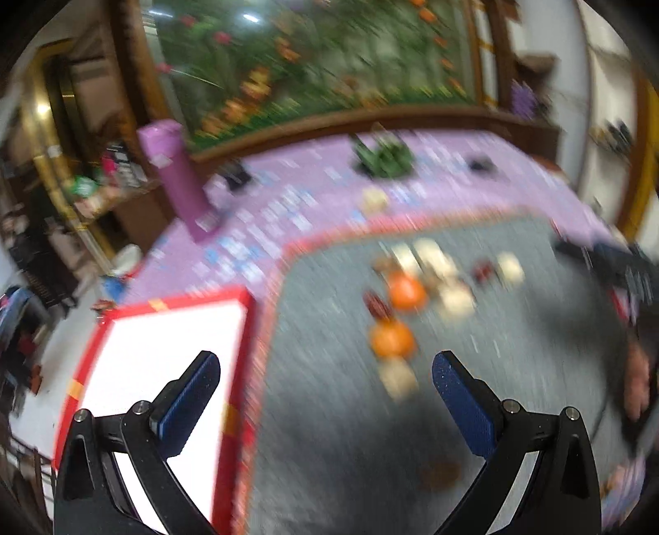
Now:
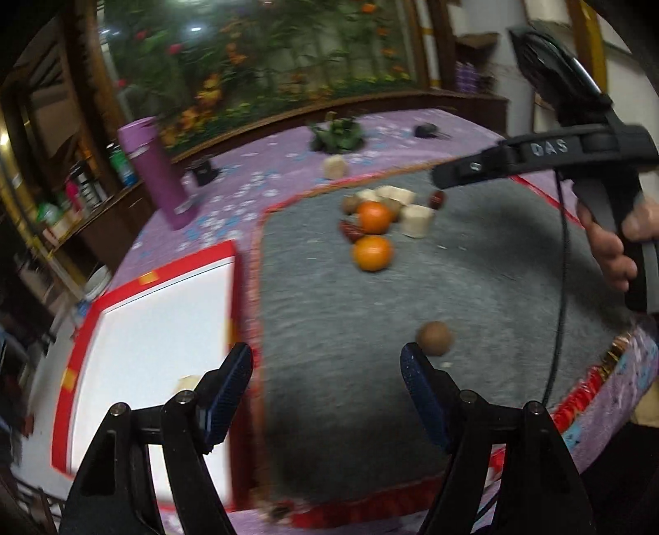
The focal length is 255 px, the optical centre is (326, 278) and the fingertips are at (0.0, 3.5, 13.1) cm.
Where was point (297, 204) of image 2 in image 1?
[326, 249]
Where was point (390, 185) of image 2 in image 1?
[432, 242]
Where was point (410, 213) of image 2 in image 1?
[448, 294]
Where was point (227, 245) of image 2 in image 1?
[241, 292]
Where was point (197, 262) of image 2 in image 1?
[208, 301]
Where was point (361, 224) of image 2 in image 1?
[389, 302]
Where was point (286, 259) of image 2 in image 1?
[301, 325]
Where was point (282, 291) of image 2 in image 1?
[291, 366]
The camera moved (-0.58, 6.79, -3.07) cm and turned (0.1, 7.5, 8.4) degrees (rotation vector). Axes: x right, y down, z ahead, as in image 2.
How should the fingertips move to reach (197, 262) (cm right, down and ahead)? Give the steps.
Match in image 1: (208, 301)
Lens distortion: too large to triangulate
Depth ≈ 27.3 cm
Right of the camera ≈ -15.3 cm
Down from the camera ≈ -1.9 cm
Offset = (right, down, depth) − fingertips = (-15.3, -1.9, 27.3) − (0.0, 3.5, 13.1) = (-15.3, -5.4, 14.2) cm
Would the fingertips close on that exact spot? no
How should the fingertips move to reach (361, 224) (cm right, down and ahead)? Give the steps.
Match in image 1: (389, 302)
Lens distortion: small
Corrected for the turn = (389, 302) rotated by (-0.1, -7.5, -8.4) degrees = (357, 295)
Shift in y = 295 − 224 = 71 px
Pixels from centre = 295 − 278 = 17 px
Depth = (focal length × move down − pixels from centre × move ahead) / shift = (255 × 6.79 − 17 × (-3.07)) / 71 = (1731.45 − (-52.19)) / 71 = 1783.64 / 71 = 25.1 cm
Right of the camera ≈ 3.6 cm
Down from the camera ≈ -5.4 cm
Offset = (right, down, depth) − fingertips = (3.6, -5.4, 25.1) − (0.0, 3.5, 13.1) = (3.6, -8.9, 12.0) cm
Would the fingertips close on that exact spot? no
